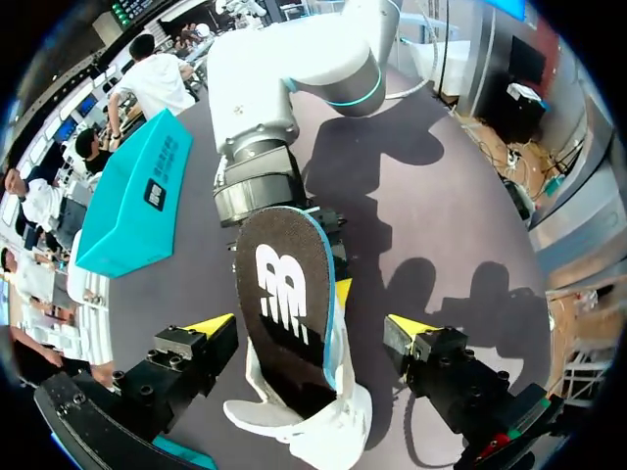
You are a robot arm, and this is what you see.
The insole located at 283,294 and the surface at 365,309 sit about 170 millimeters from each other.
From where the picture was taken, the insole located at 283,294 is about 106 millimeters away.
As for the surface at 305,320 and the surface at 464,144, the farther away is the surface at 464,144.
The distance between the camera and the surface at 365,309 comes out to 242 millimeters.
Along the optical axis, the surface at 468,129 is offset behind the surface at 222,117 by 1001 millimeters.
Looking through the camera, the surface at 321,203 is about 308 millimeters away.
